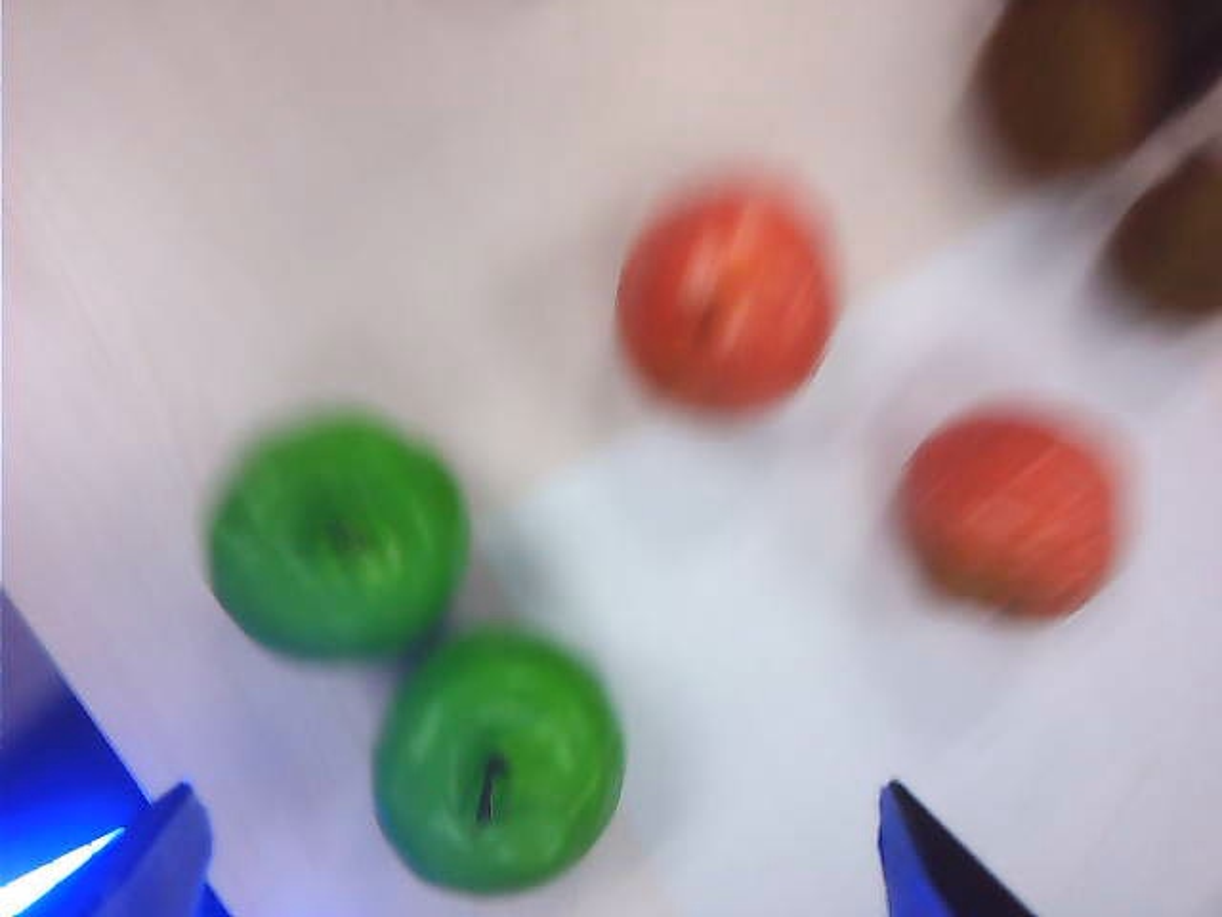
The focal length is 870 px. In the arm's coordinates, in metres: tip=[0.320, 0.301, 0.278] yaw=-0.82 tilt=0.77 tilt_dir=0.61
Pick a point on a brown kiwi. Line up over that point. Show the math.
Brown kiwi: at (1165, 253)
Where the gripper would land: (524, 693)
Offset right in the picture ~ 0.233 m
Offset up in the picture ~ 0.164 m
Picture right, in the arm's axes = (cos(yaw), sin(yaw)) = (cos(-0.82), sin(-0.82)) = (0.682, -0.731)
Picture up, in the arm's axes = (-sin(yaw), cos(yaw)) = (0.731, 0.682)
Move = offset right * picture right + offset up * picture up = 0.233 * (0.682, -0.731) + 0.164 * (0.731, 0.682) = (0.279, -0.058) m
Target = tip + move = (0.320, 0.301) + (0.279, -0.058) = (0.599, 0.243) m
Length of the move = sqrt(0.279**2 + (-0.058)**2) = 0.285 m
Lined up before the move (within 0.02 m)? 0.285 >= 0.02, so no
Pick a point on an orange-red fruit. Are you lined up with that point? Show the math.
Orange-red fruit: at (1007, 495)
Where the gripper would land: (524, 693)
Offset right in the picture ~ 0.153 m
Offset up in the picture ~ 0.065 m
Picture right, in the arm's axes = (cos(yaw), sin(yaw)) = (cos(-0.82), sin(-0.82)) = (0.682, -0.731)
Picture up, in the arm's axes = (-sin(yaw), cos(yaw)) = (0.731, 0.682)
Move = offset right * picture right + offset up * picture up = 0.153 * (0.682, -0.731) + 0.065 * (0.731, 0.682) = (0.152, -0.068) m
Target = tip + move = (0.320, 0.301) + (0.152, -0.068) = (0.472, 0.233) m
Length of the move = sqrt(0.152**2 + (-0.068)**2) = 0.167 m
Lined up (within 0.02 m)? 0.167 >= 0.02, so no
